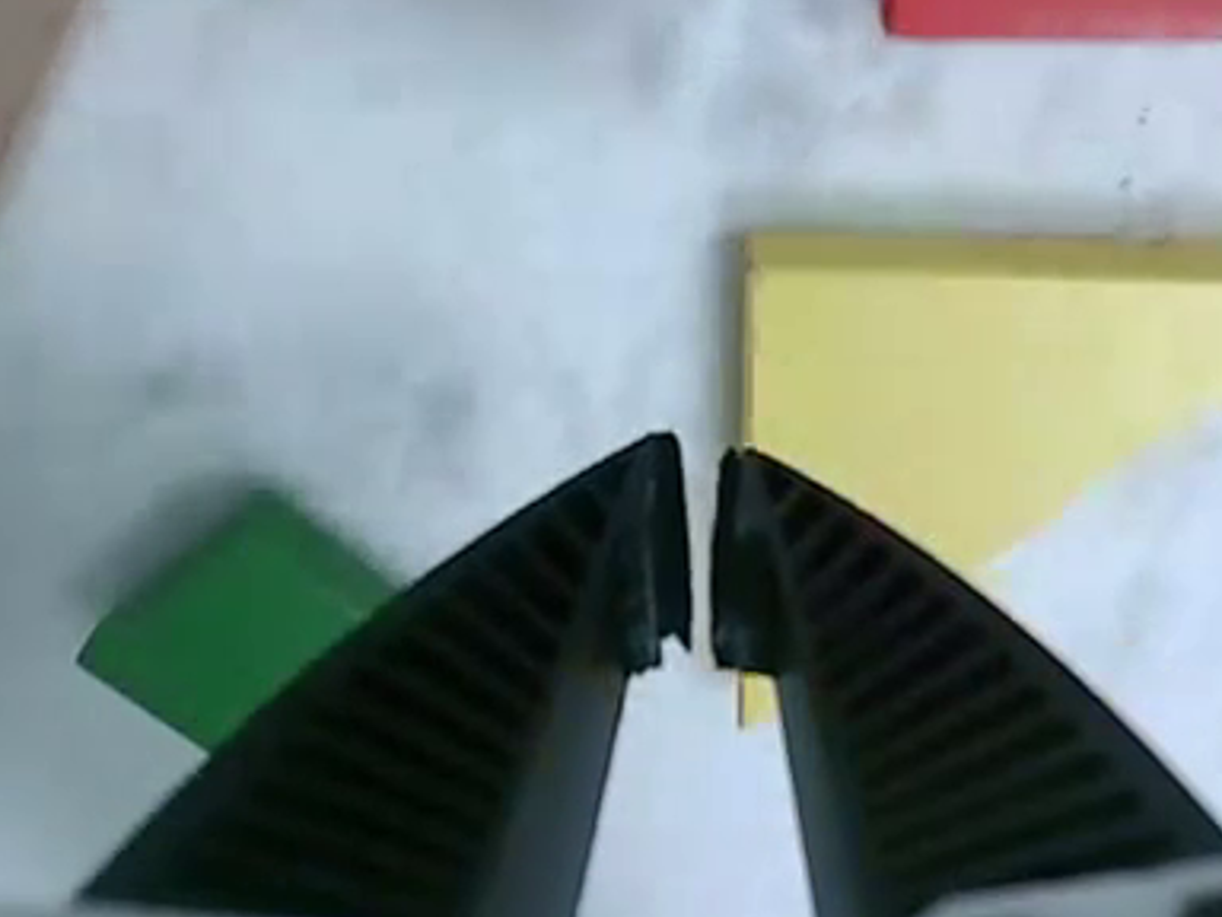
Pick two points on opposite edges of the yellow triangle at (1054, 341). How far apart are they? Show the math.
Real span ~ 3.3 cm
Edges: (1053, 521), (1055, 234)
Span in pixels = sqrt((1055 - 1053)**2 + (521 - 234)**2) = 287 px
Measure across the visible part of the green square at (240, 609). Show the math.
Real span ~ 3.1 cm
Edges: (133, 703), (330, 532)
Span in pixels = sqrt((330 - 133)**2 + (703 - 532)**2) = 261 px
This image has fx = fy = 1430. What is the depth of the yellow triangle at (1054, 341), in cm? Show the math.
Depth = focal length * real span / span in pixels = 1430 * 3.3 / 287 = 16.4 cm
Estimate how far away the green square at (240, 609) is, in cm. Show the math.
Depth = focal length * real span / span in pixels = 1430 * 3.1 / 261 = 17.0 cm
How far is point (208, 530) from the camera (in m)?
0.176
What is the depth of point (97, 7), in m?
0.147
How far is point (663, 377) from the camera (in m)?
0.165
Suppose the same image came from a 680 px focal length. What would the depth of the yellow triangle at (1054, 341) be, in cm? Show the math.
Depth = focal length * real span / span in pixels = 680 * 3.3 / 287 = 7.8 cm
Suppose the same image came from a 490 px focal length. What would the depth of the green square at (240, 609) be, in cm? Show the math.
Depth = focal length * real span / span in pixels = 490 * 3.1 / 261 = 5.8 cm
